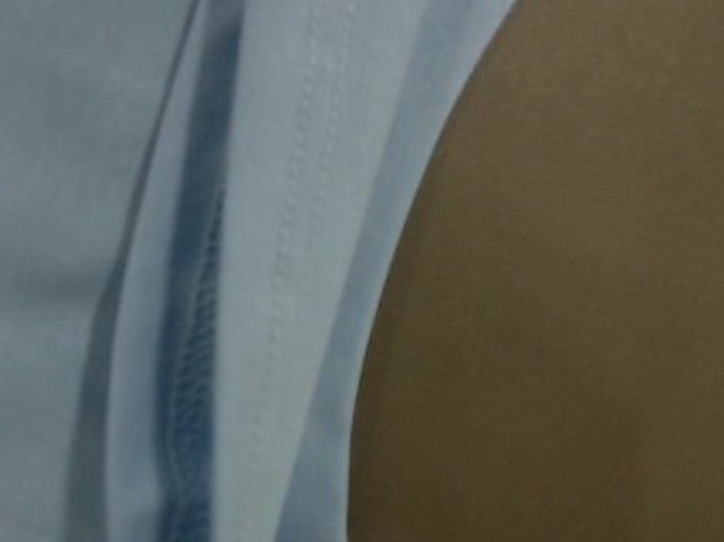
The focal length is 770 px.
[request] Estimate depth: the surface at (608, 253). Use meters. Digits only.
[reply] 0.16
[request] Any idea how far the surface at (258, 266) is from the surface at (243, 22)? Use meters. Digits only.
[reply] 0.05
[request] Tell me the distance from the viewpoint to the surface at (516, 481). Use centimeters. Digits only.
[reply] 16
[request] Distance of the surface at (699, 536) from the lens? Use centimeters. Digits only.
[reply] 17
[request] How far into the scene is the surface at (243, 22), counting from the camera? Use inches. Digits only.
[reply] 6
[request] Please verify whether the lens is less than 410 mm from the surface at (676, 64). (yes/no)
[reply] Yes.
